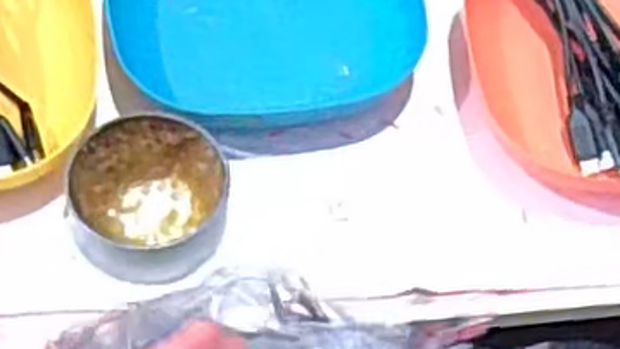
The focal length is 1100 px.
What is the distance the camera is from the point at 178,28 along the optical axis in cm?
49.8

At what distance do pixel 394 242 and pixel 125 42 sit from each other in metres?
0.150

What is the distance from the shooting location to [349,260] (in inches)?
17.68

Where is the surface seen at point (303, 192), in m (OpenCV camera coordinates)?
(-0.003, 0.007, 0.464)

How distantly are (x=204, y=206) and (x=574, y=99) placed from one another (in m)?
0.169

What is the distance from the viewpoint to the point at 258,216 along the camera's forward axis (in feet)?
1.484

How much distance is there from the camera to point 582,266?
0.454 meters

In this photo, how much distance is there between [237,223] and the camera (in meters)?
0.448

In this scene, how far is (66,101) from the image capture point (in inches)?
18.84

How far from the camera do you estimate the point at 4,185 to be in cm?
43.6

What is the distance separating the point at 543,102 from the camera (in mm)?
490

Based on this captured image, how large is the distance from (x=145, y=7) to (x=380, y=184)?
0.445ft

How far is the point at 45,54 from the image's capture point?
0.491 meters

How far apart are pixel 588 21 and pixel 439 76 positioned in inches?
2.76

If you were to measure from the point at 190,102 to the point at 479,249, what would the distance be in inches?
5.43

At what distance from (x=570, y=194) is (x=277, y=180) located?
0.408 ft

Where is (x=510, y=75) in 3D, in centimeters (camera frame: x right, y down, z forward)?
(9.1, -4.5, 50.0)

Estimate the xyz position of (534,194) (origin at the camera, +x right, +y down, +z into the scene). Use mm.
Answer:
(95, 8, 470)
